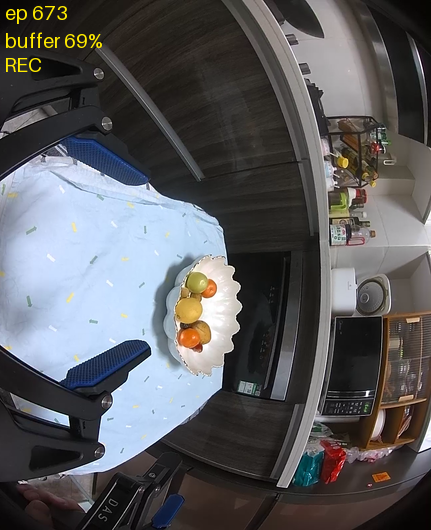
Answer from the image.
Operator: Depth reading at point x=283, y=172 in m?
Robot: Point x=283, y=172 sits about 0.540 metres away.
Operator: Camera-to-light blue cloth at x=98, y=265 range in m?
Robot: It's 0.282 metres away.
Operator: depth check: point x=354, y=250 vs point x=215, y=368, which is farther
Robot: Point x=354, y=250 is the more distant one.
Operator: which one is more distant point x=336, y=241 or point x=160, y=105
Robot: That's point x=336, y=241.
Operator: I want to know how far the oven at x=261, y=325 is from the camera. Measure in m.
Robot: 0.714 metres from the camera.
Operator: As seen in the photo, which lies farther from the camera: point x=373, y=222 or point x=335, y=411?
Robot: That's point x=373, y=222.
